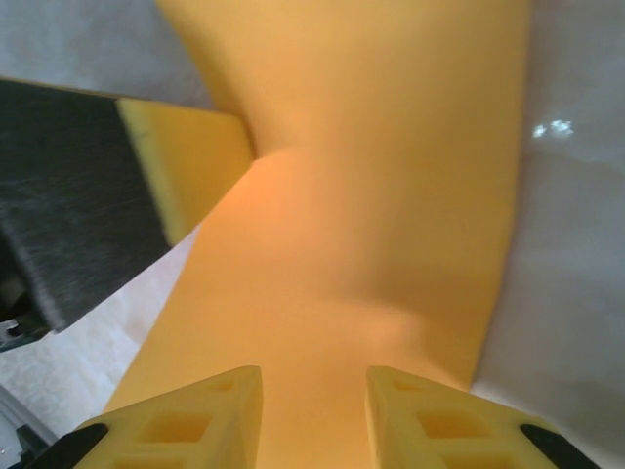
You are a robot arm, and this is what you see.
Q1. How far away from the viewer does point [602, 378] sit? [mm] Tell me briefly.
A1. 75 millimeters or so.

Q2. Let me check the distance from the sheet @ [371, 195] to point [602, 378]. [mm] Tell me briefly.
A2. Looks like 61 millimeters.

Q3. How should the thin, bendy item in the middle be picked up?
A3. Pinch it gently by an edge so that it doesn't crease or tear.

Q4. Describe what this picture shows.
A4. A bent yellow-orange sheet lies between two yellow gripper fingers and a block with a dark face and a yellow edge, over a pale, shiny surface.

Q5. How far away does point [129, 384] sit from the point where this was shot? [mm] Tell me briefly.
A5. Looks like 226 millimeters.

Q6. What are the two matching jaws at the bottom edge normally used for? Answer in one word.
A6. Gripping

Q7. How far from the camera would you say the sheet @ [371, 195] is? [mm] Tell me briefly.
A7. It's 95 millimeters away.

